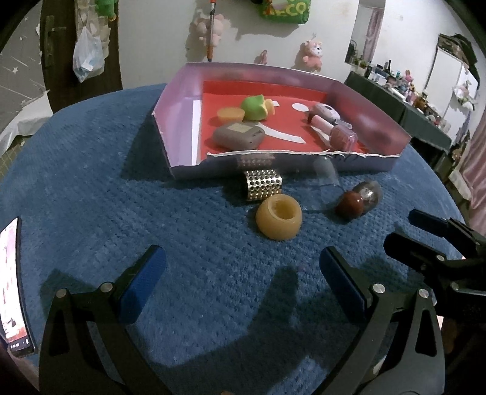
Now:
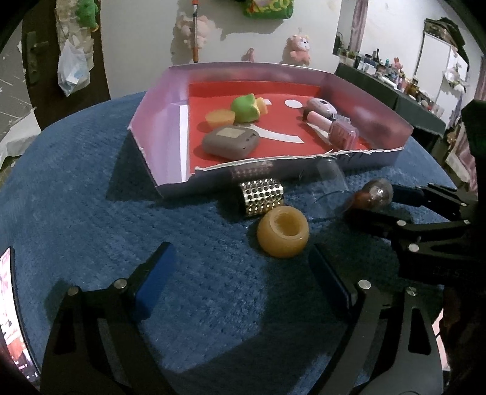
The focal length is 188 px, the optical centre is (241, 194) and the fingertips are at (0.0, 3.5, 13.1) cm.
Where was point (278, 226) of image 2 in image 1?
[275, 211]
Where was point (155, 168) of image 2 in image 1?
[169, 153]
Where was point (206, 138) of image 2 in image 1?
[216, 131]
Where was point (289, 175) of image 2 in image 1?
[289, 169]
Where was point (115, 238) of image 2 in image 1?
[127, 212]
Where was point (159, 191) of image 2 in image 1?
[172, 173]
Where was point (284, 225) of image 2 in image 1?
[280, 210]
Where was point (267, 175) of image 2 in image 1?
[268, 166]
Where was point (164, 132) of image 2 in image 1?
[178, 123]
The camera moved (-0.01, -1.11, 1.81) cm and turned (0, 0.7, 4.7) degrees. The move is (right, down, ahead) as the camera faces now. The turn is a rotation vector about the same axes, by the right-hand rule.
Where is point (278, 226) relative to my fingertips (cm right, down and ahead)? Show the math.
Same point in image 1: (275, 211)
Lens distortion: small
With the camera's turn undone = (275, 211) rotated by (0, -0.7, -4.7) degrees = (274, 208)
Disparity in y = 208 - 226 = -18 px
Pixels from centre = 208 - 194 = 14 px
Depth = (focal length * move down - pixels from centre * move ahead) / disparity = (188 * (-1.11) - 14 * 1.81) / (-18) = (-208.68 - 25.34) / (-18) = -234.02 / (-18) = 13.0 cm
Right of the camera = (x - centre x) * depth / focal length = (278 - 241) * 13.0 / 188 = 2.6 cm
Down from the camera = (y - centre y) * depth / focal length = (226 - 194) * 13.0 / 188 = 2.2 cm
Offset = (right, down, depth) - fingertips = (2.6, 2.2, 13.0) - (0.0, 3.5, 13.1) = (2.6, -1.3, -0.1) cm
Would the fingertips close on that exact spot? maybe
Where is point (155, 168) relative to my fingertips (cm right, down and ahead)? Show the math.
Same point in image 1: (169, 153)
Lens distortion: small
With the camera's turn undone = (169, 153) rotated by (0, -0.7, -4.7) degrees = (163, 159)
Disparity in y = 159 - 168 = -9 px, too small to triangulate
Depth by eye ~ 13.4 cm
Right of the camera ~ -6.7 cm
Down from the camera ~ -2.0 cm
Offset = (right, down, depth) - fingertips = (-6.7, -2.0, 13.4) - (0.0, 3.5, 13.1) = (-6.7, -5.5, 0.3) cm
Would the fingertips close on that exact spot? no
